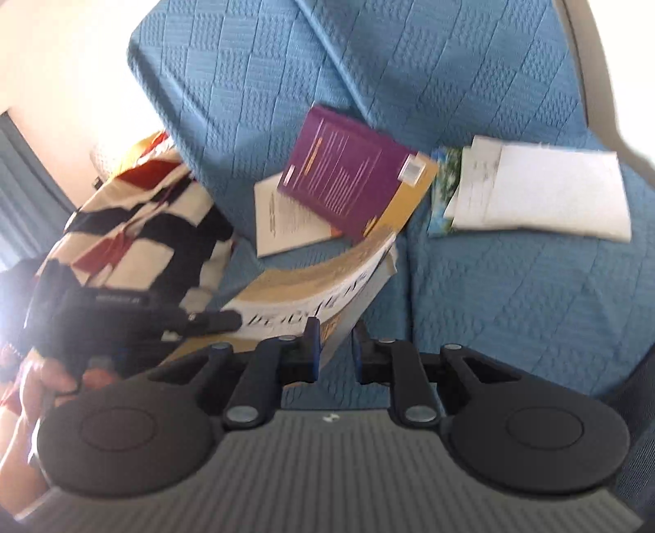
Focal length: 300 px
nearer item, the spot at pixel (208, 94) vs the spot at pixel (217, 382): The spot at pixel (217, 382)
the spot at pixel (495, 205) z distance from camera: 341 millimetres
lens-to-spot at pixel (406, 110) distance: 398 millimetres
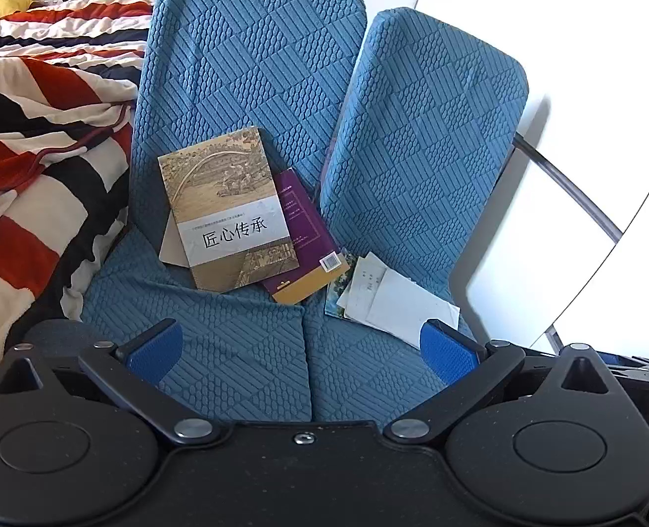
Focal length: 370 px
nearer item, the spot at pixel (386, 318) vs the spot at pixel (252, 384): The spot at pixel (252, 384)
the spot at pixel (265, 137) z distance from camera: 621 millimetres
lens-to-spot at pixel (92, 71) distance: 670 millimetres
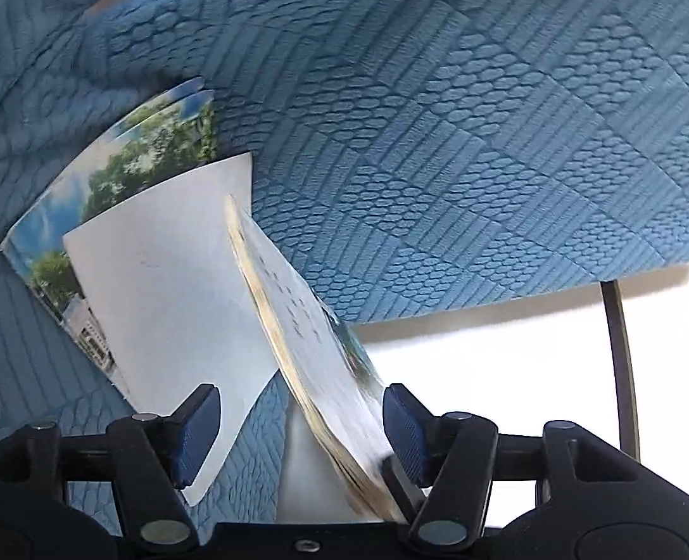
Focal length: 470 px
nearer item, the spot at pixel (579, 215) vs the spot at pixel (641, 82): The spot at pixel (641, 82)
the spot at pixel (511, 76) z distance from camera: 246 millimetres
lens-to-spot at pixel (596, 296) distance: 507 millimetres
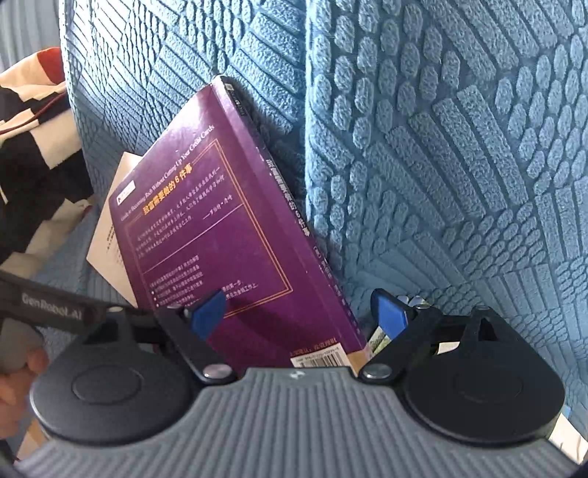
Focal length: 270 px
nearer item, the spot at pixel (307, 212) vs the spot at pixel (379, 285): The spot at pixel (307, 212)
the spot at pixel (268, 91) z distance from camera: 138 millimetres
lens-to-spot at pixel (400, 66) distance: 85 millimetres
